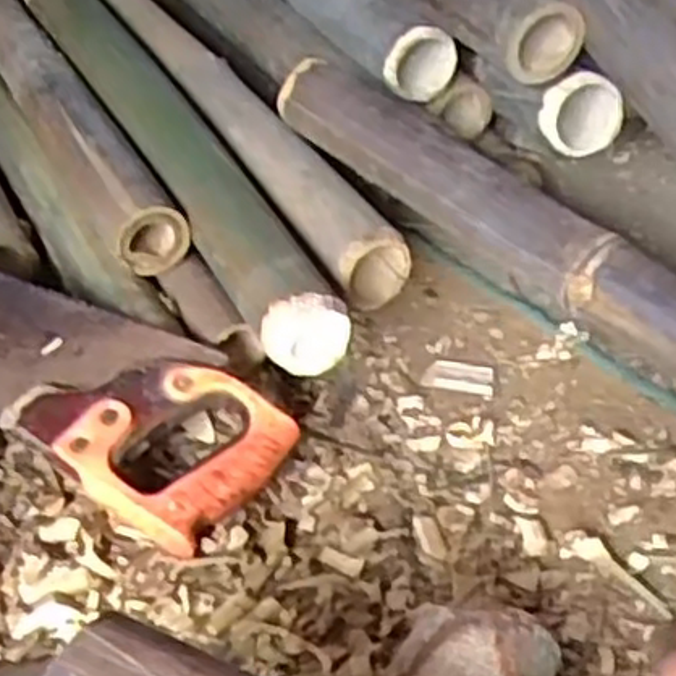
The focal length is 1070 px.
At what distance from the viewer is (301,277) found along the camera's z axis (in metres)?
0.69

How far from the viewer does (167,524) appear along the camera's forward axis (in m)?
0.62

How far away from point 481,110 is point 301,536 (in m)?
0.46

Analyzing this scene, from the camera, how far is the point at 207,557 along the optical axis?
24.43 inches

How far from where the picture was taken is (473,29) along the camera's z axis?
828 mm

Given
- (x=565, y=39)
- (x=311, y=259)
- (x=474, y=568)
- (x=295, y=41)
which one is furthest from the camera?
(x=295, y=41)

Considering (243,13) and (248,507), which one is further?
(243,13)

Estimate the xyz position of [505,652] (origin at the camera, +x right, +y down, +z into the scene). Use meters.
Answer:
(0.081, 0.152, 0.524)

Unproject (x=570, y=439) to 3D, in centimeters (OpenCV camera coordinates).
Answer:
(15.8, 6.9, 73.6)

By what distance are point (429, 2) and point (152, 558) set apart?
49.4 cm

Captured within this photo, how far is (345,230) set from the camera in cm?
73.1

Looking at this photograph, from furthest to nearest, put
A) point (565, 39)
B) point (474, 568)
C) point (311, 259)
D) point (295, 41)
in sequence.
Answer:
1. point (295, 41)
2. point (565, 39)
3. point (311, 259)
4. point (474, 568)

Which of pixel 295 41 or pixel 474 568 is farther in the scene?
pixel 295 41

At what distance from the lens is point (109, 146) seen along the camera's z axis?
31.40 inches

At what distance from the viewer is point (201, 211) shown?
74.6 centimetres

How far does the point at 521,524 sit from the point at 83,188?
39.7cm

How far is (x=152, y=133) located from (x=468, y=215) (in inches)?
10.10

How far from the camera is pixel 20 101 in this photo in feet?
3.00

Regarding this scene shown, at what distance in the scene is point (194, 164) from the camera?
77.8 cm

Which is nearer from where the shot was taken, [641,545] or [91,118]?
[641,545]

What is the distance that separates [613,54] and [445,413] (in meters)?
0.30

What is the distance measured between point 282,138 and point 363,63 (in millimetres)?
146

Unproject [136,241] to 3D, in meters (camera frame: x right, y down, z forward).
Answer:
(-0.143, -0.068, 0.754)
